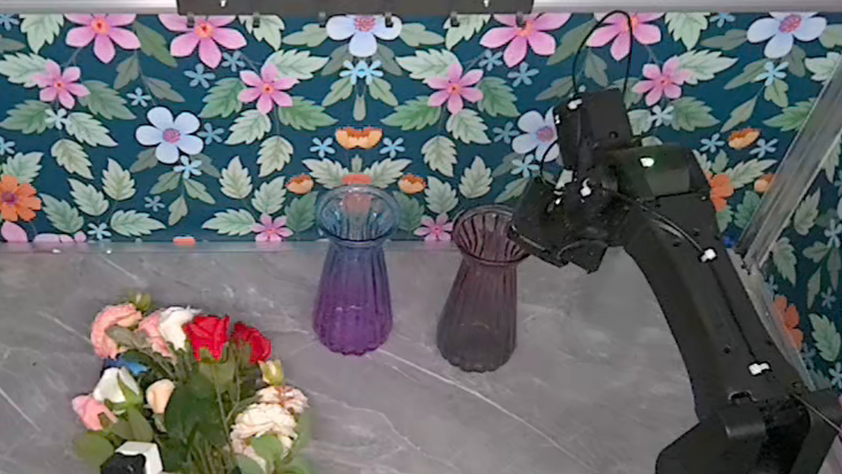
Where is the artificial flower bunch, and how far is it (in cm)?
(200, 398), 96.7 cm
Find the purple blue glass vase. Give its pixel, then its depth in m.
(352, 272), 0.970 m
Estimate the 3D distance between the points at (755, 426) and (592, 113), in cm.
31.1
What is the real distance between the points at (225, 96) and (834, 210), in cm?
80.3
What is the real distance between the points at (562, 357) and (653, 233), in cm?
45.0
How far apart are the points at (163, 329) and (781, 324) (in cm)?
86.9
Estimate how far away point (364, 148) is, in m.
1.128
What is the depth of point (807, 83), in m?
1.048
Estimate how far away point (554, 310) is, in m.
1.147
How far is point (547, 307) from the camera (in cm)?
115.1
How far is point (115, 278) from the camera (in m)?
1.195
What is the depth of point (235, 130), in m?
1.111
